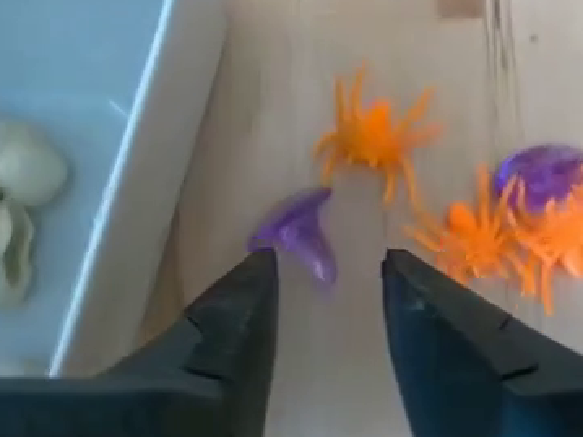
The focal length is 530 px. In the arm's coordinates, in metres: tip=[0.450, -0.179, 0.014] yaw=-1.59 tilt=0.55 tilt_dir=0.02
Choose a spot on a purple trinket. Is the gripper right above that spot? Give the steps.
Purple trinket: at (301, 233)
Spot straight below the gripper: (331, 278)
Gap right in the image: about -0.007 m
Gap up in the image: about 0.011 m
Image right, in the arm's axes = (cos(yaw), sin(yaw)) = (cos(-1.59), sin(-1.59)) = (-0.019, -1.000)
Image up, in the arm's axes = (-sin(yaw), cos(yaw)) = (1.000, -0.019)
Move = gap right * image right + gap up * image up = -0.007 * (-0.019, -1.000) + 0.011 * (1.000, -0.019) = (0.011, 0.007) m
New position = tip + move = (0.450, -0.179) + (0.011, 0.007) = (0.461, -0.172) m
Distance to move = sqrt(0.011^2 + 0.007^2) = 0.013 m
Lined up (within 0.02 m)? 0.013 < 0.02, so yes
